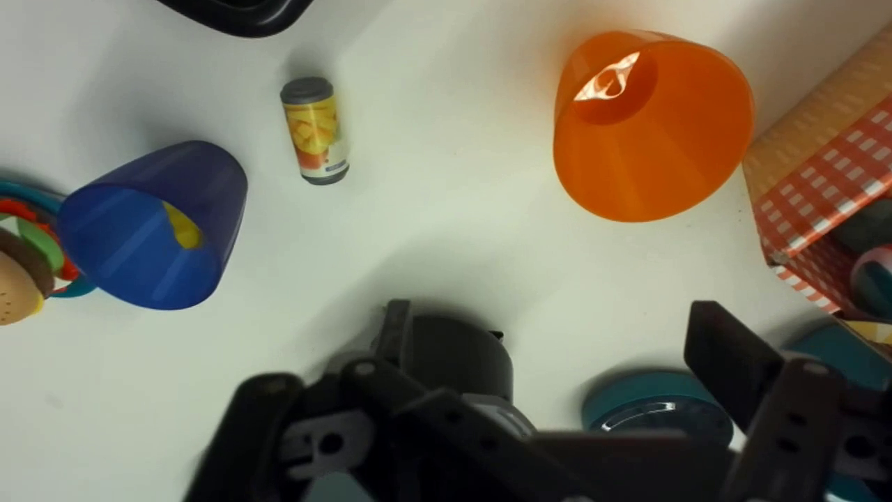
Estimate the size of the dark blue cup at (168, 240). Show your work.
Physical size: about 7.8 cm
Edge pixels: (130, 162), (199, 302)
Apparent size = sqrt((199 - 130)^2 + (302 - 162)^2) = 156 px
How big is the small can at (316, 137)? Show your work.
Physical size: about 5.6 cm
Edge pixels: (303, 78), (327, 184)
Apparent size = sqrt((327 - 303)^2 + (184 - 78)^2) = 109 px
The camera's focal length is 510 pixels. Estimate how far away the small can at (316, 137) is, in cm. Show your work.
Distance = focal length * physical size / apparent size = 510 * 5.6 / 109 = 26.2 cm
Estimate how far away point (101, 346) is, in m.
0.409
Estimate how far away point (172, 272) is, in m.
0.288
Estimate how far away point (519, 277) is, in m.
0.354
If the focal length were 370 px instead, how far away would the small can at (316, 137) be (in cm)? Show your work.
Distance = focal length * physical size / apparent size = 370 * 5.6 / 109 = 19.0 cm
